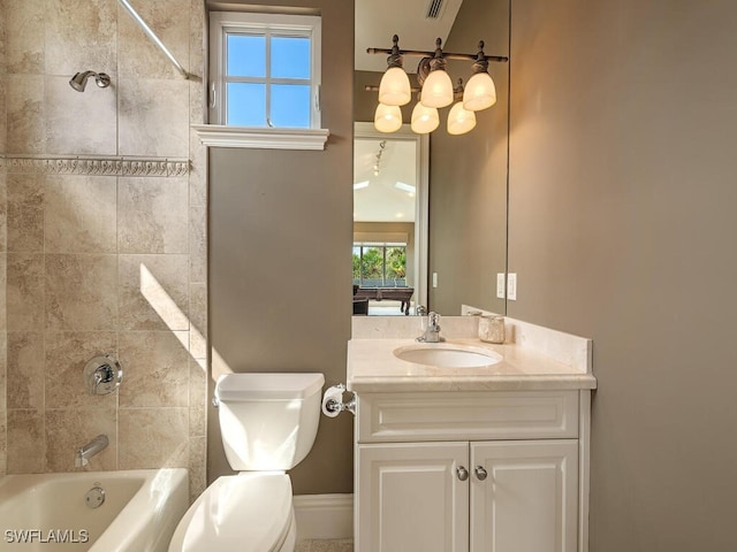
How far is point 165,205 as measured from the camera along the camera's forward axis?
1517mm

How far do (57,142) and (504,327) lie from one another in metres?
2.18

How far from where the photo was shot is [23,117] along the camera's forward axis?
146cm

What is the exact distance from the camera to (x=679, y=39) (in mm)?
730

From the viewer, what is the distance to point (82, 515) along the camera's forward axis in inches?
56.1

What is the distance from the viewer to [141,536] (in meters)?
1.10

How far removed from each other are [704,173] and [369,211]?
1.14 metres

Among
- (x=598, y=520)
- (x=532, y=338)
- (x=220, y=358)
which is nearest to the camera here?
(x=598, y=520)

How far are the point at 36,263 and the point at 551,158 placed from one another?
219cm

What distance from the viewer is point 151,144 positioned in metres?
1.51

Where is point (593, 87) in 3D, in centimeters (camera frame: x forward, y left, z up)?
(98, -67, 56)

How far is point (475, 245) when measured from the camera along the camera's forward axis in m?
1.61

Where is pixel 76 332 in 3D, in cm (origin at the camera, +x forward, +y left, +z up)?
(149, 132, -26)

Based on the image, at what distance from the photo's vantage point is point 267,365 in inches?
60.7

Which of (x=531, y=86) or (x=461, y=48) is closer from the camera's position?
(x=531, y=86)

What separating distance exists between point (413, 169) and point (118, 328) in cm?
158

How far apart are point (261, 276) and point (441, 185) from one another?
3.23 feet

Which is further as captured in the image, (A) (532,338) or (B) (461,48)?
(B) (461,48)

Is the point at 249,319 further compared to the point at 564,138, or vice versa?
the point at 249,319

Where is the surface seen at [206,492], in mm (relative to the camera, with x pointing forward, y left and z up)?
(1161, 571, -766)

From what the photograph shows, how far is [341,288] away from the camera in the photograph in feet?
5.14

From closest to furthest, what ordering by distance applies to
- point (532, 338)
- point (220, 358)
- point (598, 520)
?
point (598, 520), point (532, 338), point (220, 358)

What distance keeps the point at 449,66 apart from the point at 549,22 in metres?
0.47
